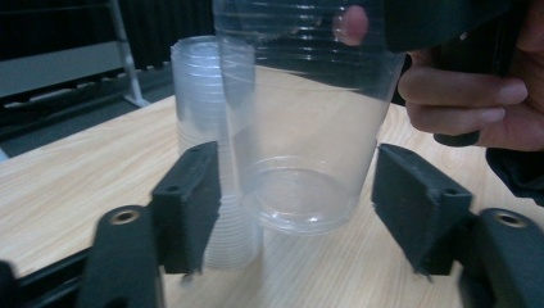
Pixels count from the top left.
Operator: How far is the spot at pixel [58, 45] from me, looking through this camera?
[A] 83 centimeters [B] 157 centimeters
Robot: B
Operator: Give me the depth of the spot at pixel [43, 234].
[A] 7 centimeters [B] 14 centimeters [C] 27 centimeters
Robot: C
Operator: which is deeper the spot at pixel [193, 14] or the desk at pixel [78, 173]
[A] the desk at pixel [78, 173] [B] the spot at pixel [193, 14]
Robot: B
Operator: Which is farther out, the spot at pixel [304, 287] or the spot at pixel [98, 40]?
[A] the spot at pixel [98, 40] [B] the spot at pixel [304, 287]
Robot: A
